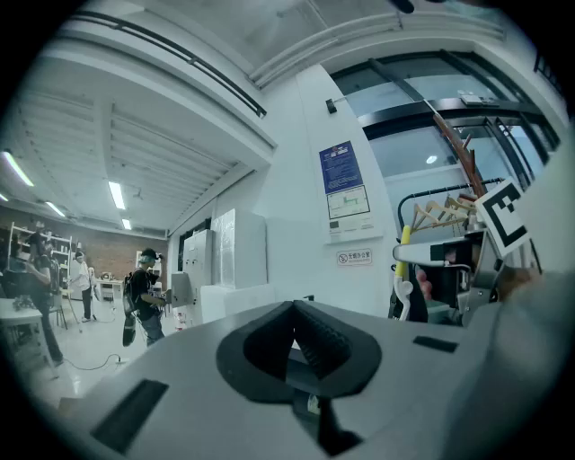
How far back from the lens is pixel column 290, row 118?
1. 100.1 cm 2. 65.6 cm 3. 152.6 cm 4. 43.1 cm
3.
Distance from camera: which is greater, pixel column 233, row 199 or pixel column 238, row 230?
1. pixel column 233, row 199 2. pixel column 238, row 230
1.
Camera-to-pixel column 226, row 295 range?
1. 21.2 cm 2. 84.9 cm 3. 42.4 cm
2.
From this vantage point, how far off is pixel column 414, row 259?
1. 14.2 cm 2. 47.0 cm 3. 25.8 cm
1.
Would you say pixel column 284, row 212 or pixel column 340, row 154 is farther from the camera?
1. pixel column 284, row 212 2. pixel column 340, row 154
1.
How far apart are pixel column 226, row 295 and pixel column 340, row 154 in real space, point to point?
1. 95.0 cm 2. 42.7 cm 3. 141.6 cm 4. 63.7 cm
3.
